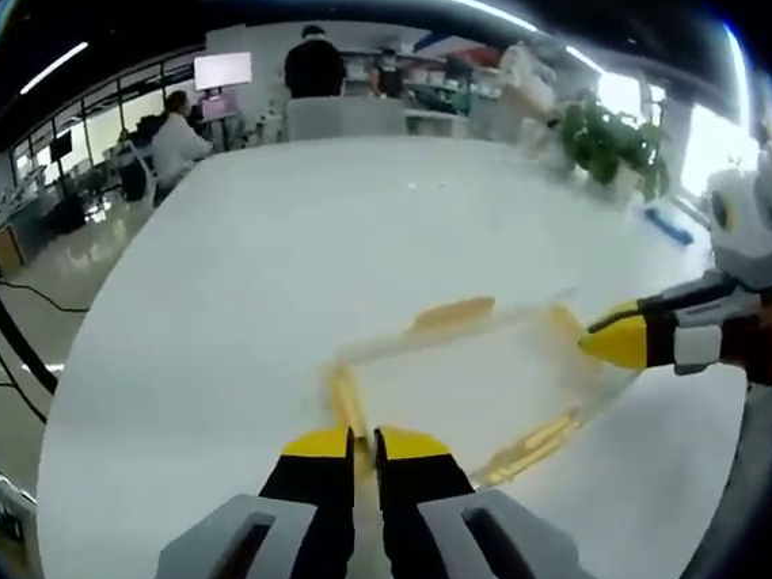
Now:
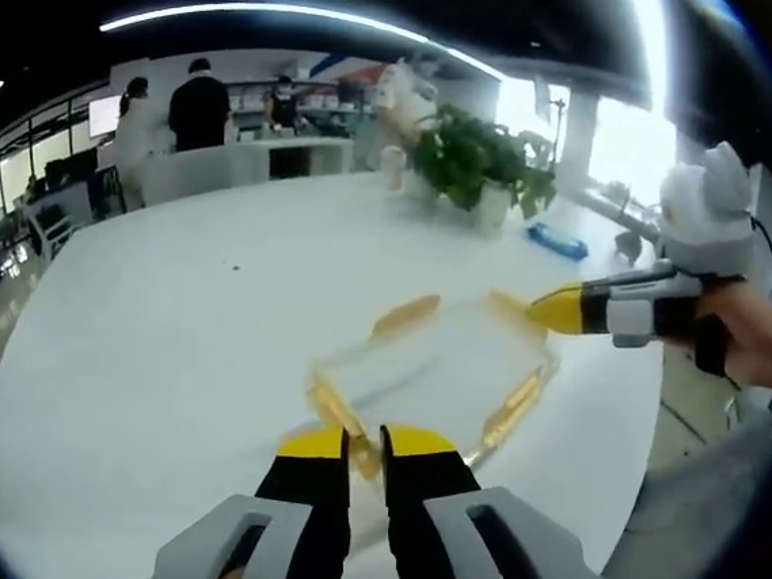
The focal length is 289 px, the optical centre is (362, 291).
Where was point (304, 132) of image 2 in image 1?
[411, 104]
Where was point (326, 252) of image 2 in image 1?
[509, 190]
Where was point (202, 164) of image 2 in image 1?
[350, 110]
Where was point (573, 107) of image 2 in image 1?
[670, 111]
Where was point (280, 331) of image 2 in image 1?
[509, 232]
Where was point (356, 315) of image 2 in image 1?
[559, 233]
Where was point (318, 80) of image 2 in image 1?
[422, 56]
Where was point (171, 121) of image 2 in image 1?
[287, 79]
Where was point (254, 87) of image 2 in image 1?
[356, 58]
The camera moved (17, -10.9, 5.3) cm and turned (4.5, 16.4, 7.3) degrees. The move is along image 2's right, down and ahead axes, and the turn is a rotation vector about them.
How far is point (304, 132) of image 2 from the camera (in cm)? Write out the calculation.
In image 1: (411, 104)
Lens distortion: too large to triangulate
Depth by eye: about 330.0 cm
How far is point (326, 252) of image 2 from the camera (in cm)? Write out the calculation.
In image 1: (509, 190)
Lens distortion: too large to triangulate
Depth by eye: about 48.6 cm
